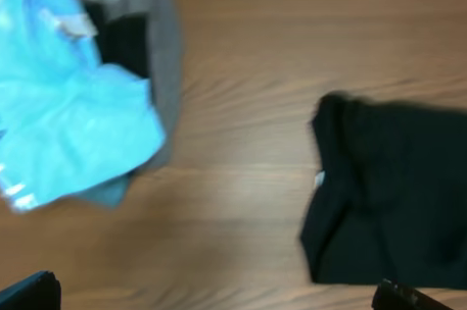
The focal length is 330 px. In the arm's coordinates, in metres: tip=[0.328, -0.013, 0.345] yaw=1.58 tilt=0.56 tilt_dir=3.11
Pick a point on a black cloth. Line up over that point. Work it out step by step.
Black cloth: pixel (425, 216)
Spot straight below the gripper: (209, 225)
Gap right in the image ≈ 0.285 m
Gap up in the image ≈ 0.015 m
Image right, in the arm's axes = (cos(yaw), sin(yaw)) = (cos(1.58), sin(1.58)) = (-0.009, 1.000)
Image up, in the arm's axes = (-sin(yaw), cos(yaw)) = (-1.000, -0.009)
Move = gap right · image right + gap up · image up = 0.285 · (-0.009, 1.000) + 0.015 · (-1.000, -0.009) = (-0.018, 0.285) m
Target = tip + move = (0.328, -0.013) + (-0.018, 0.285) = (0.310, 0.272) m
Distance to move = √((-0.018)² + 0.285²) = 0.286 m
Lined up before the move (within 0.02 m)? 0.286 ≥ 0.02, so no
